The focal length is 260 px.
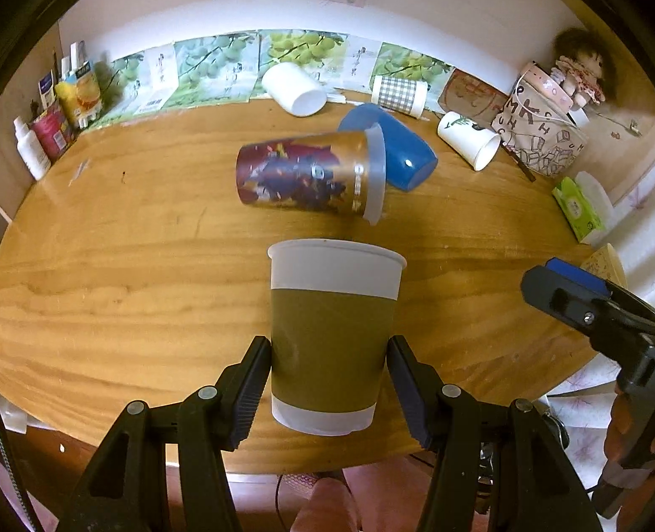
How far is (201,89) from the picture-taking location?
0.333m

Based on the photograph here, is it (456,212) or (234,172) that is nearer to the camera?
(234,172)

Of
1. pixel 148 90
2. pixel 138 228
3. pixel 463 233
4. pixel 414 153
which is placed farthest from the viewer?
pixel 148 90

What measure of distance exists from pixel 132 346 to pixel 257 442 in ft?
0.393

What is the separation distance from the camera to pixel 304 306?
0.103 m

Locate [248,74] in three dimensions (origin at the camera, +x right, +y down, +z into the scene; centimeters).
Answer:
(-14.1, -34.4, 35.7)

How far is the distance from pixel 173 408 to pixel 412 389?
8.4 centimetres

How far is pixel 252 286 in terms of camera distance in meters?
0.194

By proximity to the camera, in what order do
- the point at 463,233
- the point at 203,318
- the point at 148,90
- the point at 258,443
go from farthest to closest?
the point at 148,90
the point at 463,233
the point at 203,318
the point at 258,443

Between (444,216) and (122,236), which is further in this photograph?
(444,216)

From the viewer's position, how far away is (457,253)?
24.7 centimetres

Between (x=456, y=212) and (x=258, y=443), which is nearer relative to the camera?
(x=258, y=443)

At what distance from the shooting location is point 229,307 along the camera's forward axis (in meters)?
0.183

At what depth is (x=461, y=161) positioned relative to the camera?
1.111 ft

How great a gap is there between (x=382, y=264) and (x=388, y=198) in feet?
0.588

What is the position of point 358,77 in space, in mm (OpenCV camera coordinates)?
(57, -352, 390)

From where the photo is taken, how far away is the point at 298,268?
10.5 centimetres

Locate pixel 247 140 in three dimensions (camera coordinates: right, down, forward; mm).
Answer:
(-95, -151, 275)

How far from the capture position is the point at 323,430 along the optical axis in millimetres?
98

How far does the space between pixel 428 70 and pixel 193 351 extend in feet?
1.850

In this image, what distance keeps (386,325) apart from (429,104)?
502 mm

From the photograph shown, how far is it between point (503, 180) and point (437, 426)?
1.425 feet

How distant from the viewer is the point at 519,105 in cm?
35.0
